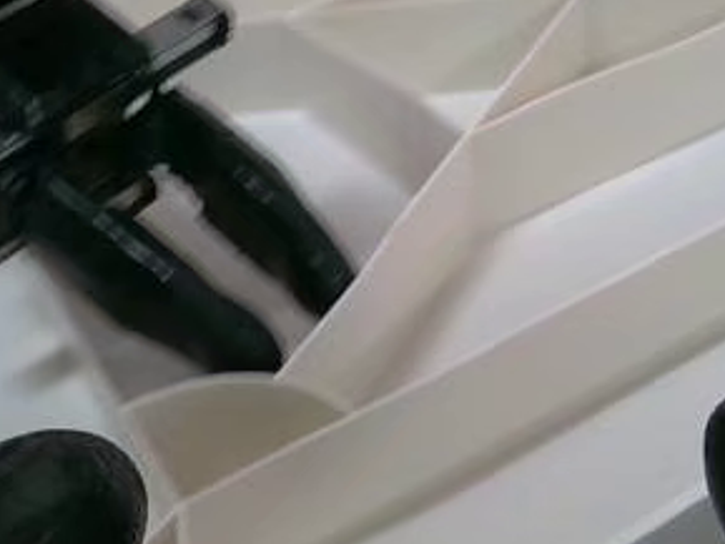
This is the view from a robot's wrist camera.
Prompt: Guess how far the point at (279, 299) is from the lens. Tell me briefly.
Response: 26.2 cm, roughly.

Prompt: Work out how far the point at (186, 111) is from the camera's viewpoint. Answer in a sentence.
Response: I'd estimate 25.7 cm.

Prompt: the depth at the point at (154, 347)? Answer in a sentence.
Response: It's 24.0 cm away.

